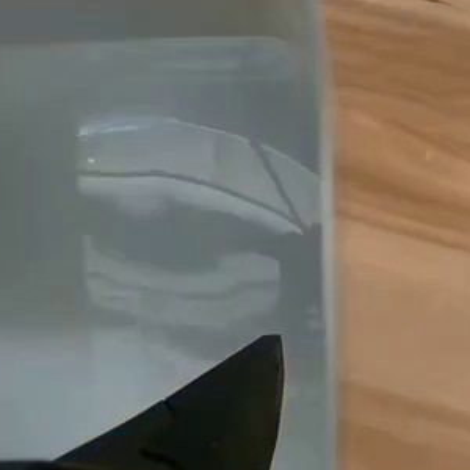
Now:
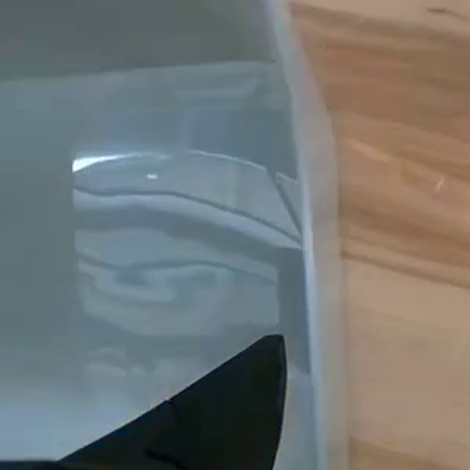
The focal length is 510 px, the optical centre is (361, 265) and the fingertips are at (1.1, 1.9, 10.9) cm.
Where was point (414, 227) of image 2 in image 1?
[404, 191]
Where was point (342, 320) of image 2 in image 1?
[340, 273]
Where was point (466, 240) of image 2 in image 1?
[448, 204]
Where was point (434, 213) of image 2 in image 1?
[422, 179]
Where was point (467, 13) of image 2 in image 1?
[460, 4]
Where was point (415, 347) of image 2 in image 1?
[403, 298]
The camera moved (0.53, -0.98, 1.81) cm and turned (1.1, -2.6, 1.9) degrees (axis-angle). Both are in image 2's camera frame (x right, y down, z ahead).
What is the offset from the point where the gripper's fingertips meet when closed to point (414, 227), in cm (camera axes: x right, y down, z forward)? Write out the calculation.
Match in image 1: (404, 191)
Lens distortion: small
With the camera's turn undone = (404, 191) rotated by (-1.1, 2.6, -1.9) degrees = (425, 199)
Shift in y = 199 - 227 = -28 px
Pixels from centre = 199 - 265 = -66 px
Depth = (focal length · move down - pixels from centre · move ahead) / shift = (510 · (-0.98) - (-66) · 1.81) / (-28) = (-499.8 - (-119.46)) / (-28) = -380.34 / (-28) = 13.6 cm
Right of the camera = (x - centre x) · depth / focal length = (414 - 361) · 13.6 / 510 = 1.4 cm
Down from the camera = (y - centre y) · depth / focal length = (227 - 265) · 13.6 / 510 = -1.0 cm
From the fingertips = (right, down, depth) - fingertips = (1.4, -1.0, 13.6) - (1.1, 1.9, 10.9) = (0.3, -2.9, 2.7) cm
Between the fingers? no
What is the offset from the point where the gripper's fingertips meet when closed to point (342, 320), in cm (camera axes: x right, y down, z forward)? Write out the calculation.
Match in image 1: (340, 273)
Lens distortion: small
With the camera's turn undone = (340, 273) rotated by (-1.1, 2.6, -1.9) degrees = (364, 283)
Shift in y = 283 - 320 = -37 px
Pixels from centre = 283 - 265 = 18 px
Depth = (focal length · move down - pixels from centre · move ahead) / shift = (510 · (-0.98) - 18 · 1.81) / (-37) = (-499.8 - 32.58) / (-37) = -532.38 / (-37) = 14.4 cm
Right of the camera = (x - centre x) · depth / focal length = (342 - 361) · 14.4 / 510 = -0.5 cm
Down from the camera = (y - centre y) · depth / focal length = (320 - 265) · 14.4 / 510 = 1.6 cm
From the fingertips = (right, down, depth) - fingertips = (-0.5, 1.6, 14.4) - (1.1, 1.9, 10.9) = (-1.6, -0.3, 3.5) cm
Between the fingers? no
